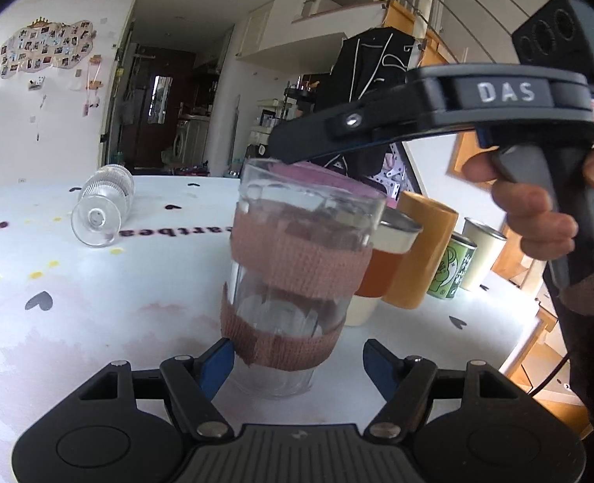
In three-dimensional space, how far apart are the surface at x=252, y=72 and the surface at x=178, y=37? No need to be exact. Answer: Approximately 5 feet.
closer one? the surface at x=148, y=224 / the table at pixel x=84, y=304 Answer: Going with the table at pixel x=84, y=304.
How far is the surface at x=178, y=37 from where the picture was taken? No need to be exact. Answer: That's 9 feet.
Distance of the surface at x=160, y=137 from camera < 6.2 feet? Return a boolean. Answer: false
